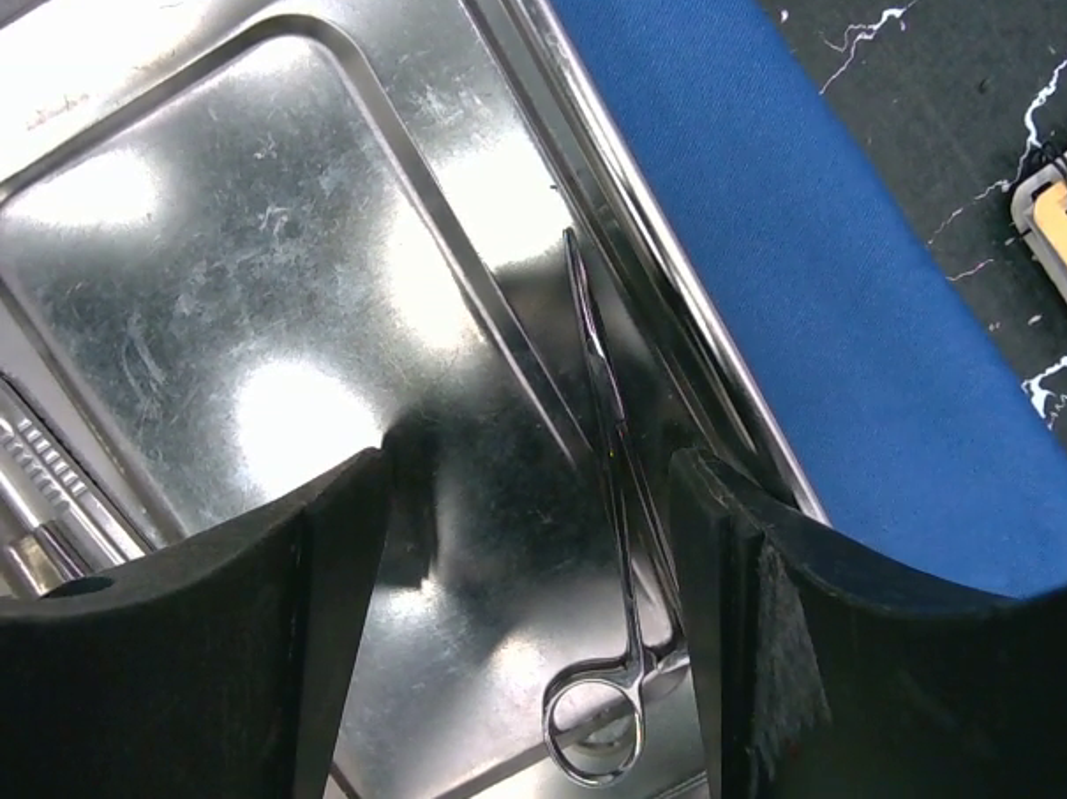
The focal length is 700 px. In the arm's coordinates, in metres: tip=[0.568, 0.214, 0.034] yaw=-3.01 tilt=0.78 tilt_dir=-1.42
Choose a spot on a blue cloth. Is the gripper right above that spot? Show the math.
Blue cloth: at (919, 438)
Where the gripper would land: (529, 454)
Error right in the picture: about 0.087 m
Error up in the picture: about 0.005 m
Picture right, in the arm's axes = (cos(yaw), sin(yaw)) = (cos(-3.01), sin(-3.01)) = (-0.991, -0.131)
Picture up, in the arm's axes = (-sin(yaw), cos(yaw)) = (0.131, -0.991)
Move = error right * picture right + error up * picture up = 0.087 * (-0.991, -0.131) + 0.005 * (0.131, -0.991) = (-0.086, -0.016) m
Target = tip + move = (0.568, 0.214) + (-0.086, -0.016) = (0.482, 0.198) m
Distance to move = sqrt((-0.086)^2 + (-0.016)^2) = 0.087 m
Lined up (within 0.02 m)? 0.087 >= 0.02, so no
